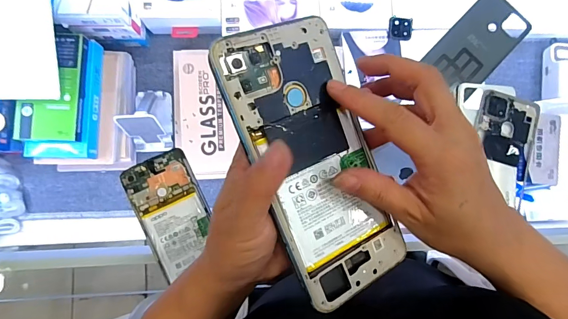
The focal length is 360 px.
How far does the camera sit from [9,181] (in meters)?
0.655

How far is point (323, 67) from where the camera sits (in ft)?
0.700

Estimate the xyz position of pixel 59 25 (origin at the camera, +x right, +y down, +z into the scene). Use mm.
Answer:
(-340, -204, 578)

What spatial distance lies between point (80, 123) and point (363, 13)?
0.514 meters

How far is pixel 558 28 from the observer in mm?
683

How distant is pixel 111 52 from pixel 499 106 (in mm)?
615

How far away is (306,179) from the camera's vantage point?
0.209 metres

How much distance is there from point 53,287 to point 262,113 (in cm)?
134.6

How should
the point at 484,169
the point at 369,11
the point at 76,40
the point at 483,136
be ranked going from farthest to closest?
the point at 369,11 → the point at 76,40 → the point at 483,136 → the point at 484,169

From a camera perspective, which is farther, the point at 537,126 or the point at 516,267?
the point at 537,126

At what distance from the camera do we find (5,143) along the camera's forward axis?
1.986 ft

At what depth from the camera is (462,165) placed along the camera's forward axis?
0.190 meters

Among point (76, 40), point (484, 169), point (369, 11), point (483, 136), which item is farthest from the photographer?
point (369, 11)

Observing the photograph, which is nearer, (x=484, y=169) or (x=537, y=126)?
(x=484, y=169)

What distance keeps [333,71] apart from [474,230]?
124 millimetres

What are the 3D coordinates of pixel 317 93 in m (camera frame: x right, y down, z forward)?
(0.020, -0.038, 0.210)

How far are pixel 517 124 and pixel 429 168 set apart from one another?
0.295 metres

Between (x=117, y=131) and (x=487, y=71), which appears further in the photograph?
(x=117, y=131)

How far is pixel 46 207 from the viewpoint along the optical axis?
2.187ft

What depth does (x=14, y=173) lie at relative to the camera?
26.12 inches

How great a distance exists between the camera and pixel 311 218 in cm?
21.1

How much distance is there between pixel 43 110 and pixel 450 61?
23.27 inches

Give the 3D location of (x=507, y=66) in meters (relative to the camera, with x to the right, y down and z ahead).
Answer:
(0.450, -0.187, 0.689)
